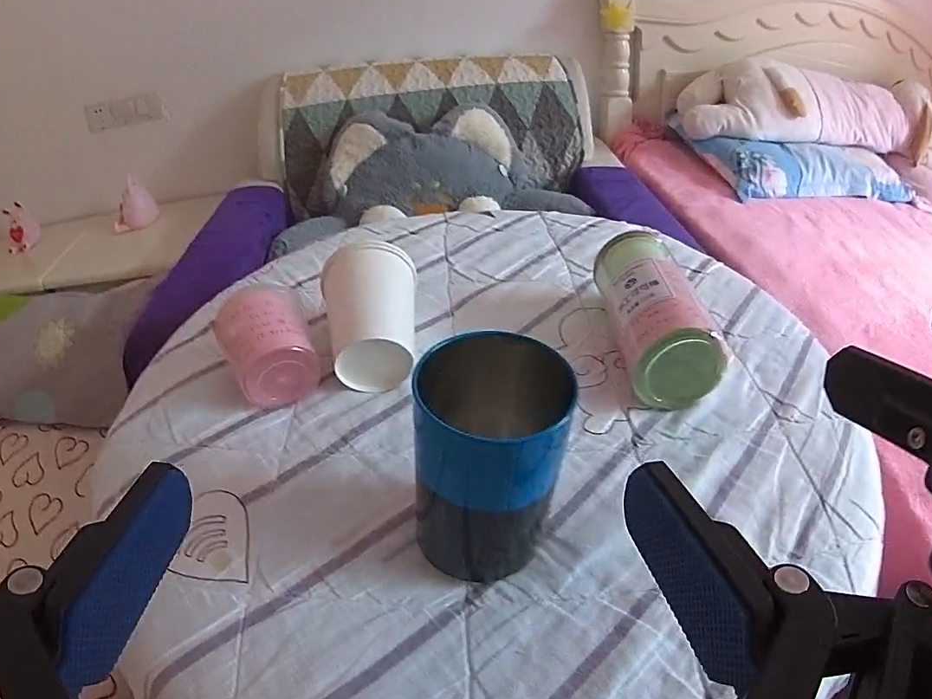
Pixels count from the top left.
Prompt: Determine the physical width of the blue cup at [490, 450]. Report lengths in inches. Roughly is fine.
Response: approx. 2in

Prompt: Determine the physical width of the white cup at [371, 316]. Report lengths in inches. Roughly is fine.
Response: approx. 2in

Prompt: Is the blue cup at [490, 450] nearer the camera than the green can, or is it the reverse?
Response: the blue cup

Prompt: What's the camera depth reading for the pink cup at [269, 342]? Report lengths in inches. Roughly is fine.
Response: approx. 13in

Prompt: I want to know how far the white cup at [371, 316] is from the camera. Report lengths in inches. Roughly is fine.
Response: approx. 14in

